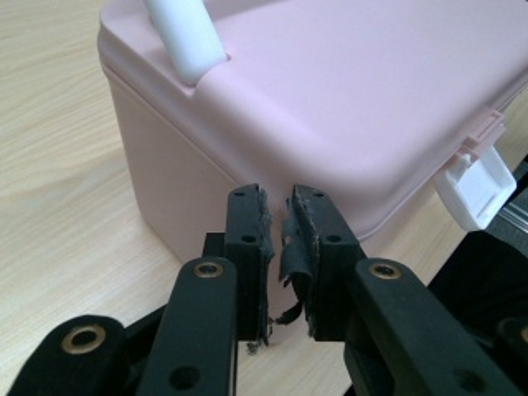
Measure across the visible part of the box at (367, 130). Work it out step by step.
True span ≈ 18.4 cm
Edges: (121, 130), (502, 130)
Span in the image = 502 - 121 = 381 px
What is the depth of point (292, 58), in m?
0.135
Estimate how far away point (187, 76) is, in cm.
12.9
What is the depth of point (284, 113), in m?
0.118
